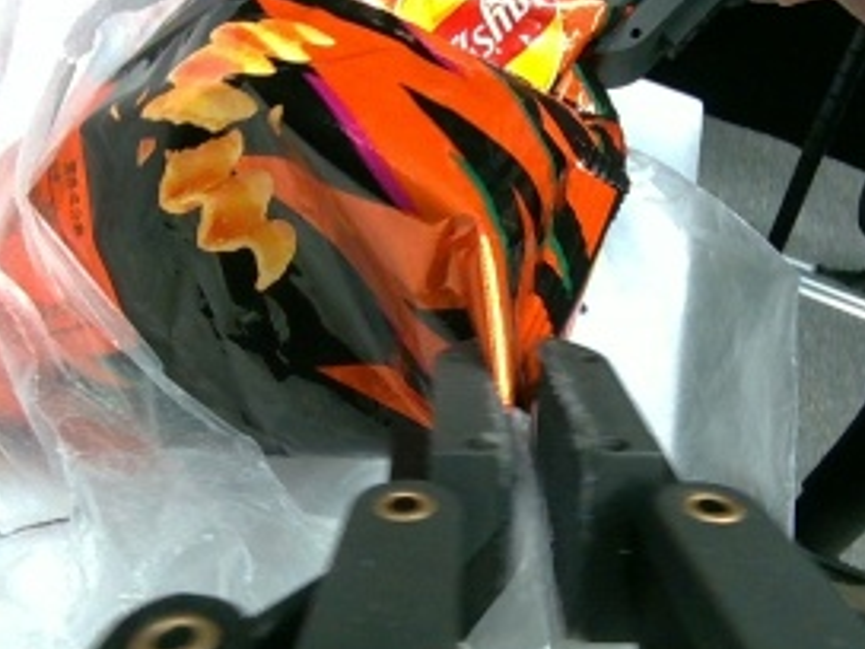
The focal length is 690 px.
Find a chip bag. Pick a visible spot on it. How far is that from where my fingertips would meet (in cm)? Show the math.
Where the fingertips would meet: at (513, 399), depth ~ 11.4 cm
Chip bag: at (325, 202), depth ~ 12.5 cm
Ahead = object depth - fingertip depth = 12.5 - 11.4 = 1.1 cm
Right of the fingertips ~ -3.3 cm
Down from the fingertips ~ -3.5 cm
Distance = sqrt(ahead**2 + right**2 + down**2) = sqrt(1.1**2 + (-3.3)**2 + (-3.5)**2) = 4.9 cm
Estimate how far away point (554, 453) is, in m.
0.092
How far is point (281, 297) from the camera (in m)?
0.144
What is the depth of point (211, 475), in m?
0.210
